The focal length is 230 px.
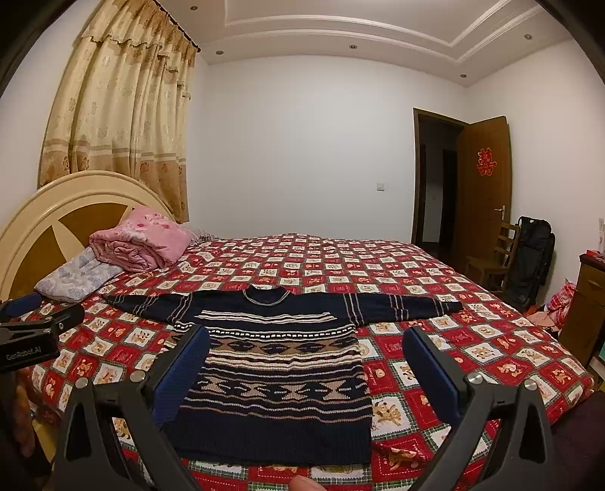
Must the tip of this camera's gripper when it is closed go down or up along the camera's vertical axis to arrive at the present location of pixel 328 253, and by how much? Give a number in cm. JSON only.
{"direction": "up", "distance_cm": 7.1}

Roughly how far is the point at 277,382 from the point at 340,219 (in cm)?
222.6

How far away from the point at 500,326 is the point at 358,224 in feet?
6.843

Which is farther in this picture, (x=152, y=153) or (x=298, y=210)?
(x=298, y=210)

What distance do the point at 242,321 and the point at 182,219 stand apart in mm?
1659

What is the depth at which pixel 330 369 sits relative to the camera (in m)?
0.409

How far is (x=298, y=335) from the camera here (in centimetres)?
53.4

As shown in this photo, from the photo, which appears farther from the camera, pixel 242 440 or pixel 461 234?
pixel 461 234

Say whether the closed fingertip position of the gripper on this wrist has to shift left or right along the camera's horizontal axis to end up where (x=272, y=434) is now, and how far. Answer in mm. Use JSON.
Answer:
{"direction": "left", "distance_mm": 49}

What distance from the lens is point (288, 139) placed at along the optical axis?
2.210m

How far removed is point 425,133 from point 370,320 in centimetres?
318.7

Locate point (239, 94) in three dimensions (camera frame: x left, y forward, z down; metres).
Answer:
(0.732, 2.027, -1.841)

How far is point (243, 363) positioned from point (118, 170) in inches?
56.98

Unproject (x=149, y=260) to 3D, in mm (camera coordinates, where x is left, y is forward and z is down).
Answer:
(736, 927, -1)

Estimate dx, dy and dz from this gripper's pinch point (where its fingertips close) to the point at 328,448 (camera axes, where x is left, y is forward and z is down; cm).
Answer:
(-3.1, 11.2, 22.3)

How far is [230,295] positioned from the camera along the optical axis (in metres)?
0.707

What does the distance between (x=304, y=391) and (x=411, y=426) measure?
19.2 centimetres

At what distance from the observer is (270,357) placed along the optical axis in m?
0.449

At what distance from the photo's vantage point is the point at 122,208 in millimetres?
1079

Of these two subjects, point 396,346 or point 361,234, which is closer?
point 396,346

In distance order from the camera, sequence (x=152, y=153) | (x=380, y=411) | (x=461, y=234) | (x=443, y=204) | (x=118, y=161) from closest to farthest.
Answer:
(x=380, y=411), (x=118, y=161), (x=152, y=153), (x=461, y=234), (x=443, y=204)

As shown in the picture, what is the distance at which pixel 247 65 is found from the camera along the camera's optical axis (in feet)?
6.329

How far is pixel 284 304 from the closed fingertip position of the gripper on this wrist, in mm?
560

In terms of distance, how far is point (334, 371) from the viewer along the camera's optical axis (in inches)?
15.89

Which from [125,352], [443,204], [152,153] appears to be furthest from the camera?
[443,204]

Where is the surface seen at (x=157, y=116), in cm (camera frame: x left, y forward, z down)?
(113.5, 126.6, -111.3)

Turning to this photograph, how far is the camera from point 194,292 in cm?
69.9
